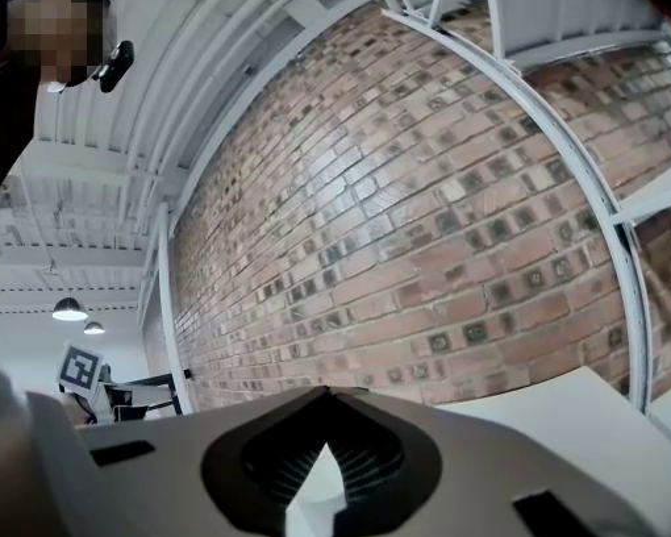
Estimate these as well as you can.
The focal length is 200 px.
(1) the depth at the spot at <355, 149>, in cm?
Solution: Around 56.2 centimetres.
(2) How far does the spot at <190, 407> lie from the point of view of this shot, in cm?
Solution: That's 113.1 centimetres.
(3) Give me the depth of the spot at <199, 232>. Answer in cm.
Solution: About 126.0 centimetres.
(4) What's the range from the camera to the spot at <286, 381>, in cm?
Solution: It's roughly 66.1 centimetres from the lens.
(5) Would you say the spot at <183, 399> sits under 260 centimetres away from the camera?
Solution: yep
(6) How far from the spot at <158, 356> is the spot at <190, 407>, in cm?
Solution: Approximately 168.2 centimetres.
